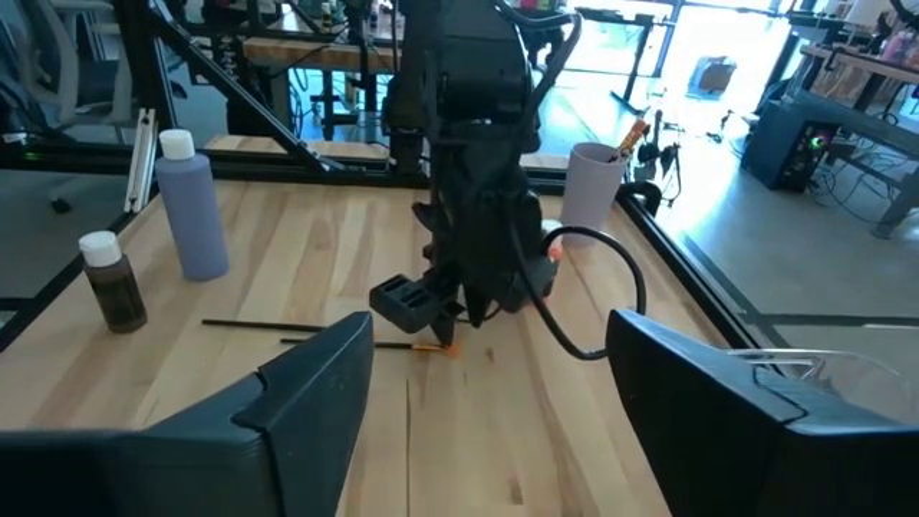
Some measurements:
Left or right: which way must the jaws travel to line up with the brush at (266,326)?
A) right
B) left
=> B)
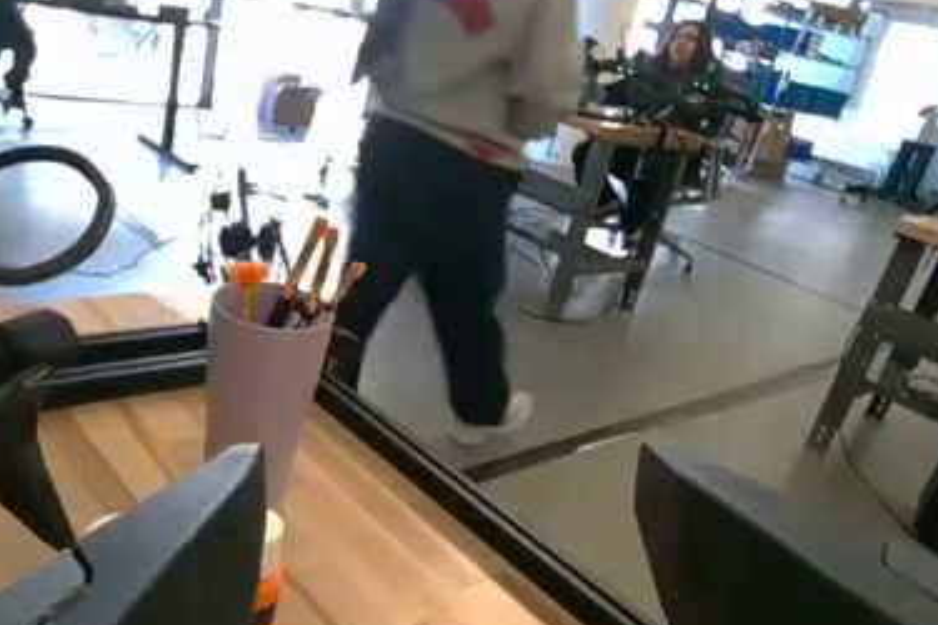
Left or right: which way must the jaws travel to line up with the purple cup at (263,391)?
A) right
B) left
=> B)
